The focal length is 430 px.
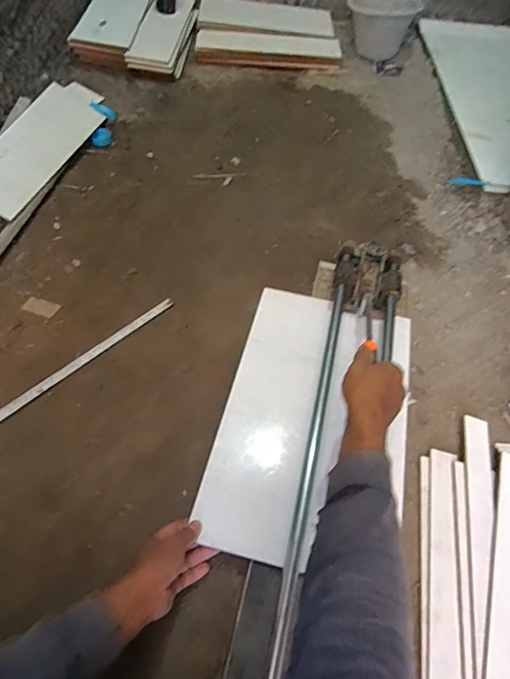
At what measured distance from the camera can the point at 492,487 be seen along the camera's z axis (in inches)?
27.66

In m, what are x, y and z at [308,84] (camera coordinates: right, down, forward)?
(0.190, -0.911, 1.545)

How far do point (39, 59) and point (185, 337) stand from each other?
1.079 metres

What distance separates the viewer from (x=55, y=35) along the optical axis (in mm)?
1382

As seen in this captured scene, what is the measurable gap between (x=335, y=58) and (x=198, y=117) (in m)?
0.645

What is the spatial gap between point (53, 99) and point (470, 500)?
4.728 ft

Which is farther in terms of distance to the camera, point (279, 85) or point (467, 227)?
point (279, 85)

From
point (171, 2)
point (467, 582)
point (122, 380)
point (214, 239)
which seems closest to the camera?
point (467, 582)

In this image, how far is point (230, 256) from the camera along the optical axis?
103.0 centimetres

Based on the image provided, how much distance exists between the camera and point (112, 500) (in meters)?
0.676

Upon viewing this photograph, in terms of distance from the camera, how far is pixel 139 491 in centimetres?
69.1

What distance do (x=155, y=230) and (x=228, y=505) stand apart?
699 mm

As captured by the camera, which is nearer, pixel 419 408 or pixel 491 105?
pixel 419 408

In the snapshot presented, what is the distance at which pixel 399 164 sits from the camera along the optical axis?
4.237 feet

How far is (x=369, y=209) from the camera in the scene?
46.19 inches

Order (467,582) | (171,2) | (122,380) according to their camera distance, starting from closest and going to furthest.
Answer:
(467,582)
(122,380)
(171,2)

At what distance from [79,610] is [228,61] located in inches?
68.26

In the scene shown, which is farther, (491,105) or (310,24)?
(310,24)

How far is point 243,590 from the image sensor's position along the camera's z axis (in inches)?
23.17

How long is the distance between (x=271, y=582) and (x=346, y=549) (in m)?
0.265

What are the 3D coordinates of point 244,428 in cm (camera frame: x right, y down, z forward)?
(-1.8, 14.9, 72.8)

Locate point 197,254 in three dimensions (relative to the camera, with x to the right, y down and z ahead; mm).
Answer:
(-137, -204, 1036)

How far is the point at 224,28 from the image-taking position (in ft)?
5.597
